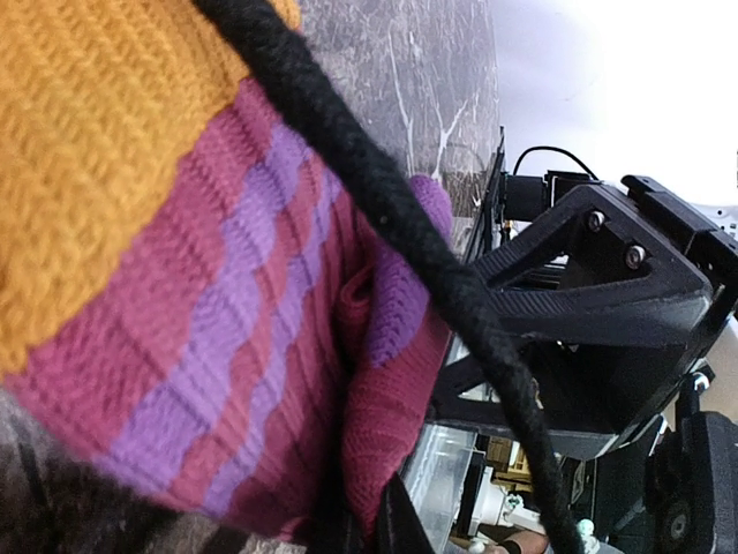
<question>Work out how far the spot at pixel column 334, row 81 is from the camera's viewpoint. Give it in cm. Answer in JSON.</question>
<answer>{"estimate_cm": 10.2}</answer>
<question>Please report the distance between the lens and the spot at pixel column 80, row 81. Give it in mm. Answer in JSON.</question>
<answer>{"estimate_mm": 36}</answer>
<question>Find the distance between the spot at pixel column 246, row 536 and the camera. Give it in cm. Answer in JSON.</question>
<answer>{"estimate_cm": 8.3}</answer>
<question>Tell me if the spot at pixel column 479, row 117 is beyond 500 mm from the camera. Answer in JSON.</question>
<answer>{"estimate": false}</answer>
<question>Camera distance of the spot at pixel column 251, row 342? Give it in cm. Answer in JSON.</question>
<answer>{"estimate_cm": 7.2}</answer>
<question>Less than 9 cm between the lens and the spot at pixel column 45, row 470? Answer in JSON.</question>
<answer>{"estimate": true}</answer>
